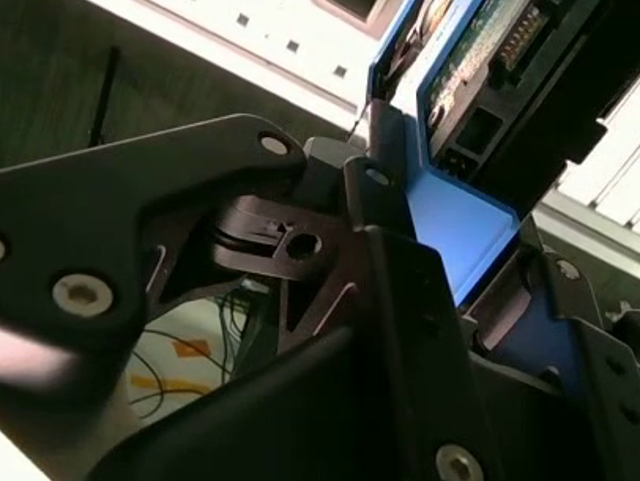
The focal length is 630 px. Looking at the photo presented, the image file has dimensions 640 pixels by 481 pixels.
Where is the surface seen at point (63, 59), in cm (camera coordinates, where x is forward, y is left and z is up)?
(137.7, 54.3, 38.8)

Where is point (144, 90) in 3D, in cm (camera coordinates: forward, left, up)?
(139.2, 37.9, 32.7)

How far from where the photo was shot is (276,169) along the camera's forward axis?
0.353 ft

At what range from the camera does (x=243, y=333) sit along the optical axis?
141.9cm

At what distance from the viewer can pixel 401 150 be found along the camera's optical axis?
0.141 m

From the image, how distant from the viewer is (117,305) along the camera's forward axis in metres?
0.073

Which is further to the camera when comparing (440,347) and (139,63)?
(139,63)

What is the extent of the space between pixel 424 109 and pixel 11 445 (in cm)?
11.5

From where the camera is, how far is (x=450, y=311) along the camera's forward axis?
88 millimetres

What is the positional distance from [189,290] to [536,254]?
7.0 centimetres

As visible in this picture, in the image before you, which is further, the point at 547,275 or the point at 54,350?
the point at 547,275

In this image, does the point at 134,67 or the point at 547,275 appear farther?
the point at 134,67

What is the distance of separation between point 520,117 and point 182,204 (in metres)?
0.069

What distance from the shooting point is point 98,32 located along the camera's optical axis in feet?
4.370

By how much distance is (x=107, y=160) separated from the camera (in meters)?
0.092

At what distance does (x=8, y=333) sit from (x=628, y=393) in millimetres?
82

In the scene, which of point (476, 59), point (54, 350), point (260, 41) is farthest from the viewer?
point (260, 41)

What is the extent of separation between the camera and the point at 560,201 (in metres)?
0.503

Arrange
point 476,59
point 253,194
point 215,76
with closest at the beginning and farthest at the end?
point 253,194 < point 476,59 < point 215,76

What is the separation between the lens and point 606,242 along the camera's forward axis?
0.521 m

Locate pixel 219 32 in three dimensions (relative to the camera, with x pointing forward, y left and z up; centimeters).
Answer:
(46.5, 7.3, 15.4)
